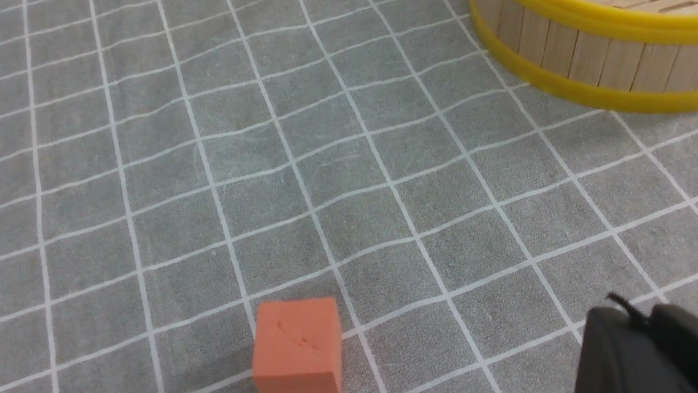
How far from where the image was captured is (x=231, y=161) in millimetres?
400

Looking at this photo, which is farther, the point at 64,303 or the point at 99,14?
the point at 99,14

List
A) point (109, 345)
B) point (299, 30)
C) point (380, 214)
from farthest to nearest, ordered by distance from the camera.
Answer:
point (299, 30), point (380, 214), point (109, 345)

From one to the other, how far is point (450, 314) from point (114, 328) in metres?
0.169

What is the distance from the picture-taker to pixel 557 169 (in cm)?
37.3

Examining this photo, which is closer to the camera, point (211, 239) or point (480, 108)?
point (211, 239)

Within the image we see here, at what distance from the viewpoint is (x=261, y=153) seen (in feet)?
1.326

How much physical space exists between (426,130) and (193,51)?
0.177m

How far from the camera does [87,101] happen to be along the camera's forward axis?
443 mm

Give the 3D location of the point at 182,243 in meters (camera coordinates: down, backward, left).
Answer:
(0.026, -0.369, 0.091)

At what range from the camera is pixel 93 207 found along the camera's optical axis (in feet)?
1.274

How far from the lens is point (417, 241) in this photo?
0.355 metres

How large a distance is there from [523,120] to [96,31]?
0.310 meters

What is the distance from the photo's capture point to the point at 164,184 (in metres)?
0.393

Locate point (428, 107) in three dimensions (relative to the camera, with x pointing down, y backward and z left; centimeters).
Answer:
(-5.6, -41.3, -5.0)

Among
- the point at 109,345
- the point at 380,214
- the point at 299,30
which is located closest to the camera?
the point at 109,345

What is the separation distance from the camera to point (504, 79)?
1.371 ft

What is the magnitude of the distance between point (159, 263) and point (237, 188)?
6.1cm

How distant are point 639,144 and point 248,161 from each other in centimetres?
23.1

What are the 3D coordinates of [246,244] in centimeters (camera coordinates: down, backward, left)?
(2.6, -36.4, 5.6)

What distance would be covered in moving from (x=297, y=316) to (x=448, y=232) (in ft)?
0.337

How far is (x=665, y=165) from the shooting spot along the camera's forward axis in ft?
1.210

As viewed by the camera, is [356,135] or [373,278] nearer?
[373,278]
